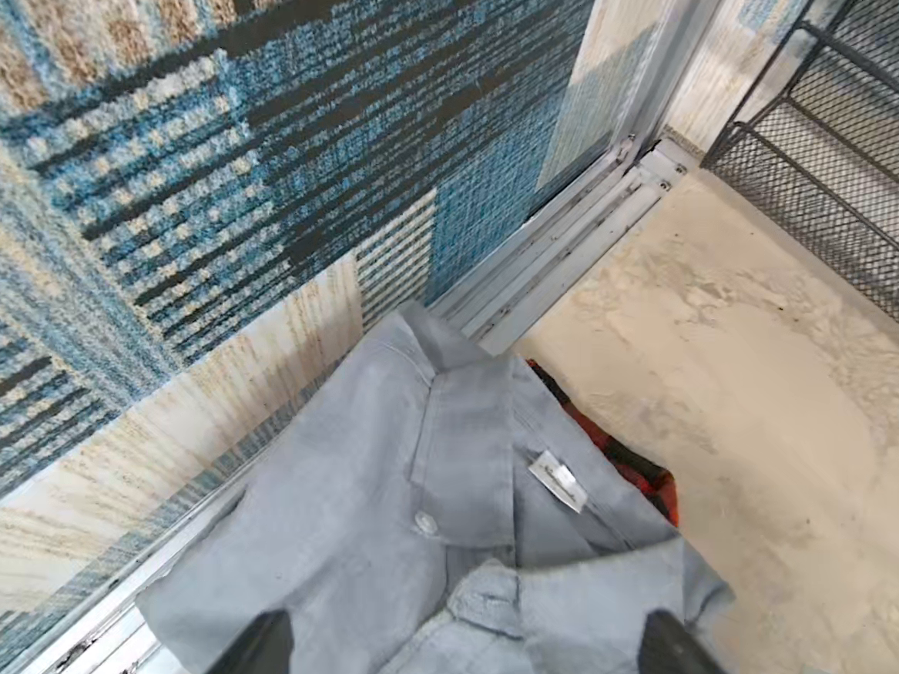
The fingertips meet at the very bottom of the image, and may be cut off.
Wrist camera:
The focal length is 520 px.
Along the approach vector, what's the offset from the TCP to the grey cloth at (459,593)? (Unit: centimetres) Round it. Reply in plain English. Only counting the approach direction, the grey cloth at (459,593) is forward of the fingertip plane by 10 centimetres.
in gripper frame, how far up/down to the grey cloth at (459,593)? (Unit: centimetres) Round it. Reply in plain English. The gripper's vertical error to the grey cloth at (459,593), expressed in its own frame, is 10 centimetres down.
